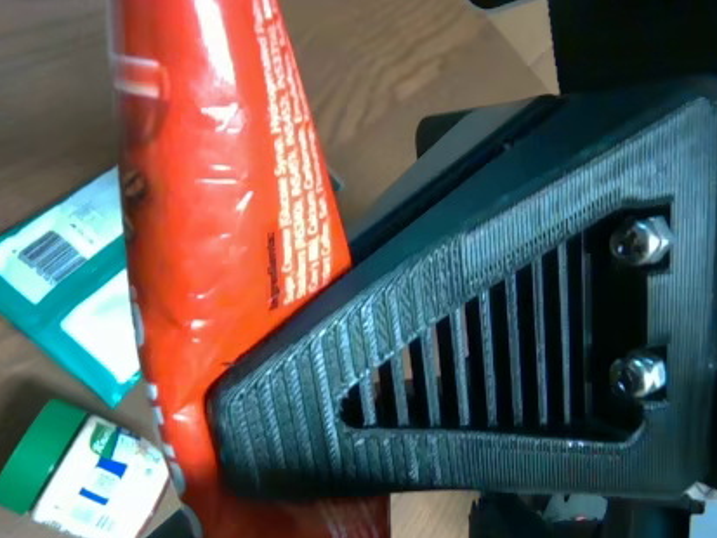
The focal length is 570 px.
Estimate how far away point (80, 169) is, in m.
0.444
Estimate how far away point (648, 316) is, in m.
0.079
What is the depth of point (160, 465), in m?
0.344
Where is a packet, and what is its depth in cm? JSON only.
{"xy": [47, 273], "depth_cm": 39.1}
